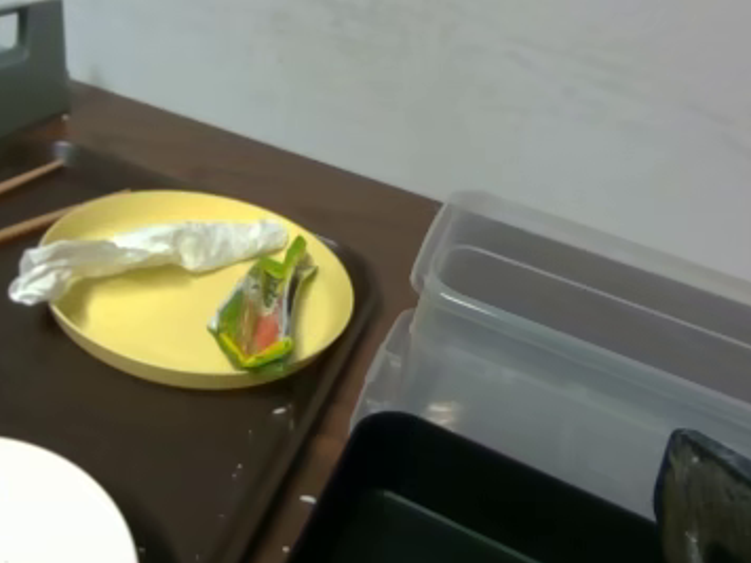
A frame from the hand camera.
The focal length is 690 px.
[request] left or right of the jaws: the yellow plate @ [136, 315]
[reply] left
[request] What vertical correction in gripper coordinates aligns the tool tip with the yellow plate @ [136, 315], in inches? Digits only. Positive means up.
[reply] -5.0
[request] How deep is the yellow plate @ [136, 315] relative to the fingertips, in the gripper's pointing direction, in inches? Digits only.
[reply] 10.2
